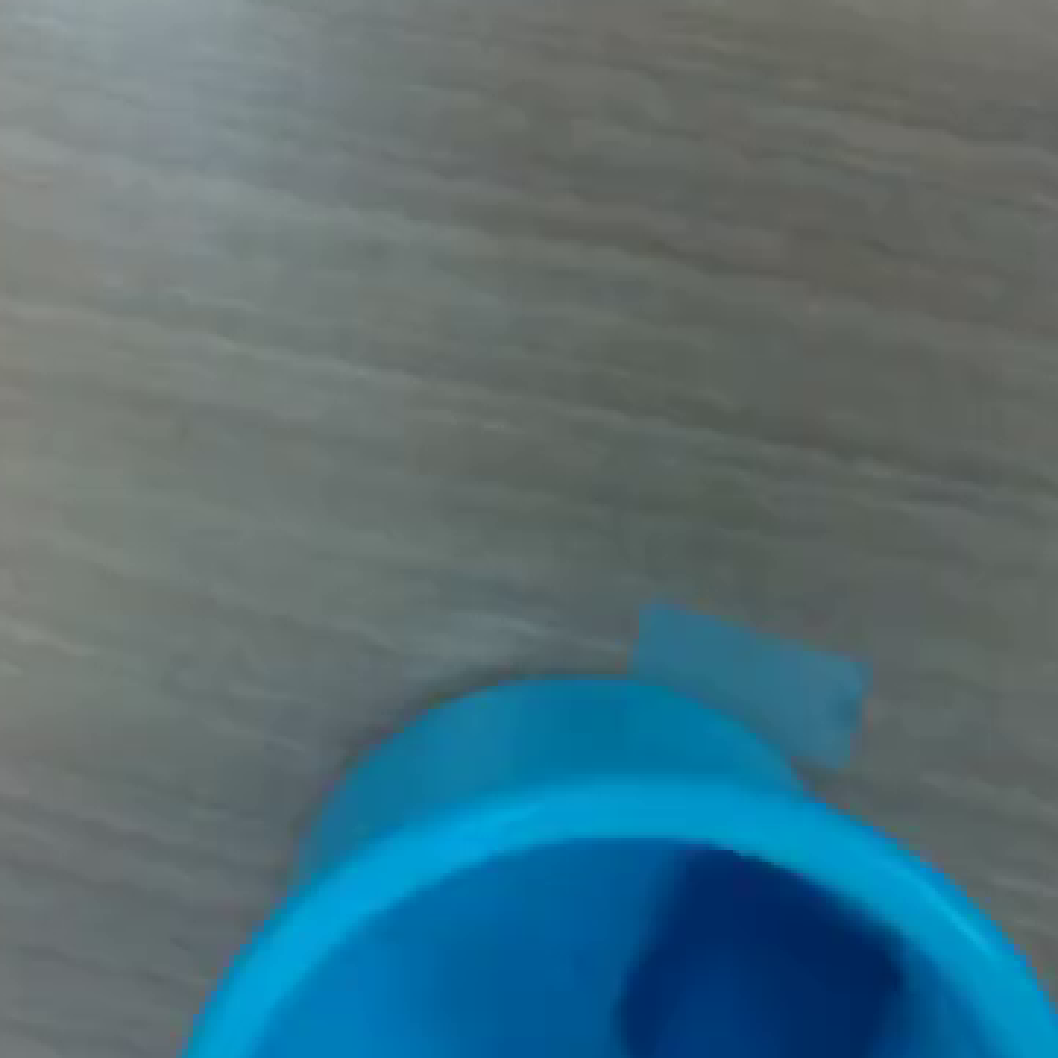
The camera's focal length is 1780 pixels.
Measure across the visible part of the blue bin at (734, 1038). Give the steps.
True span: about 8.2 cm
Opposite edges: (230, 974), (1030, 974)
Apparent span = 1030 - 230 = 800 px
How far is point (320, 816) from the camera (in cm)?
24.8
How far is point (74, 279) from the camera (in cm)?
24.2
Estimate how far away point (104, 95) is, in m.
0.237
